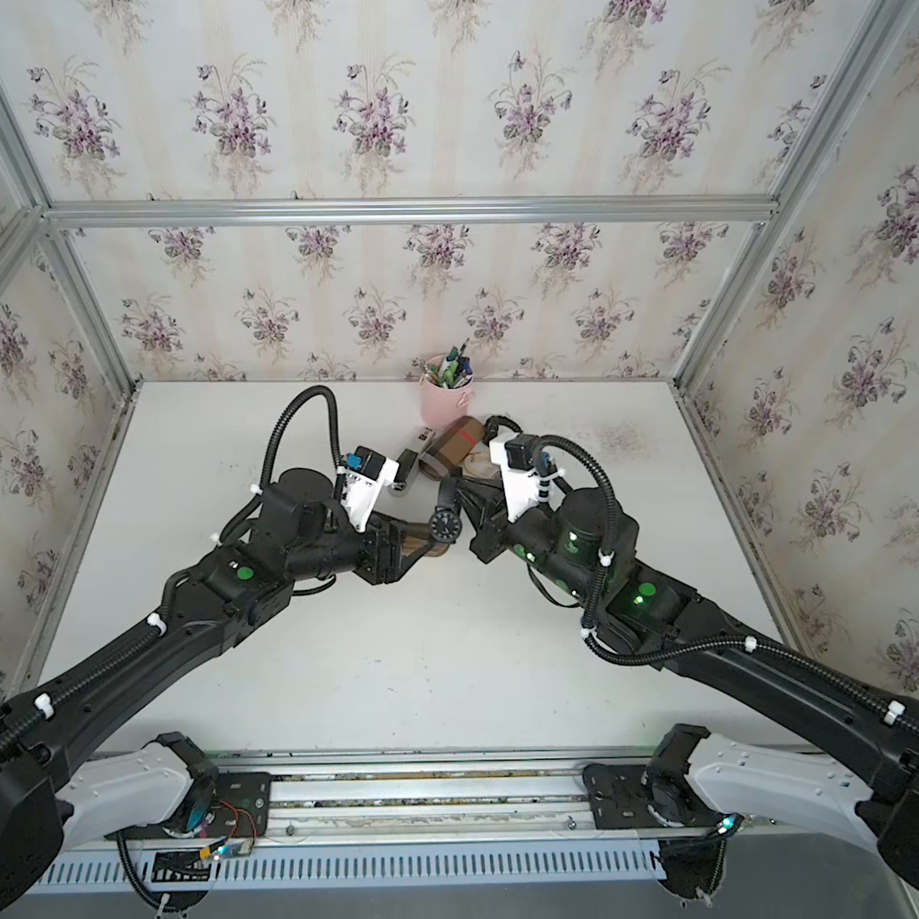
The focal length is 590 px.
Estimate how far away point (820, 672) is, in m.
0.466
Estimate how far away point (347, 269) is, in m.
1.071
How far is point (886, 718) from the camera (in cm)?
43.0
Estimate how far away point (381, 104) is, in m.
0.876
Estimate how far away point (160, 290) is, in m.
1.092
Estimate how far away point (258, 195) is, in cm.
96.3
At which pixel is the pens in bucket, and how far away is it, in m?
(455, 370), 1.070 m
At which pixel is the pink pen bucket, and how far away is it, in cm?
(441, 406), 108.7 cm
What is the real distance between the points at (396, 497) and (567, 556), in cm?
49.2
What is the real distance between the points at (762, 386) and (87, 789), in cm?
113.4
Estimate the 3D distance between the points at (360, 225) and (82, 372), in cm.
58.5
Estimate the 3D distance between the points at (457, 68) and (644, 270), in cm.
49.6
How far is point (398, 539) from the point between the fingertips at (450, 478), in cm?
11.1
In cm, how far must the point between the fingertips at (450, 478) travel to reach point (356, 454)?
12.3
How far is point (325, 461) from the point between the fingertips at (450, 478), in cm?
15.9
